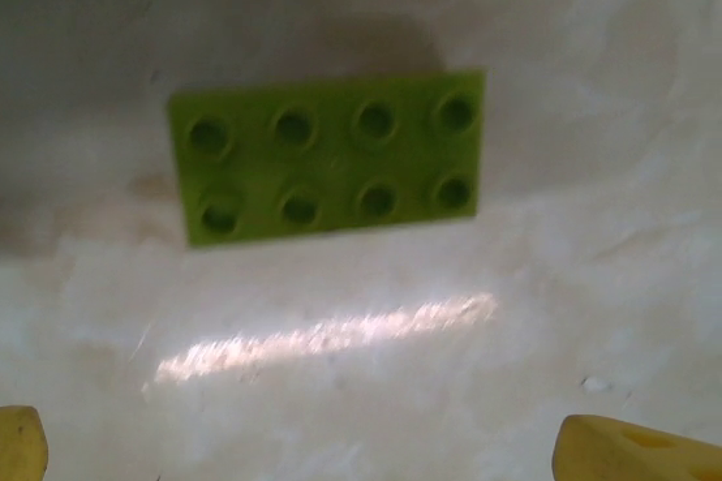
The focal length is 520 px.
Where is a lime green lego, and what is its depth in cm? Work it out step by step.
Pixel: (327, 157)
Edge pixels: (177, 170), (481, 143)
Size in the image = √((481 - 177)² + (170 - 143)²) = 305 px
Real size ≈ 6.2 cm
Depth = focal length × real size / size in the image = 520 × 6.2 / 305 = 10.6 cm
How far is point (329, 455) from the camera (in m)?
0.15
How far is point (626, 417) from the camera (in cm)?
16.5
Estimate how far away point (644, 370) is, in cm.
15.9
